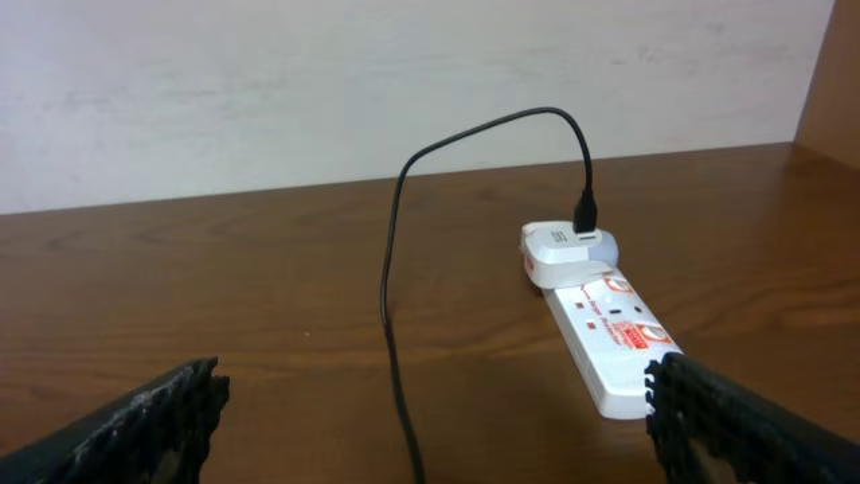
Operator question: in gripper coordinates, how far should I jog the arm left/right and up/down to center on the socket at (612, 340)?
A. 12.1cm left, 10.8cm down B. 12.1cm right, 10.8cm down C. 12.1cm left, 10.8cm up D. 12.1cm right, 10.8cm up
B.
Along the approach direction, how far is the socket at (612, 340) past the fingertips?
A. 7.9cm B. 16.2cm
B.
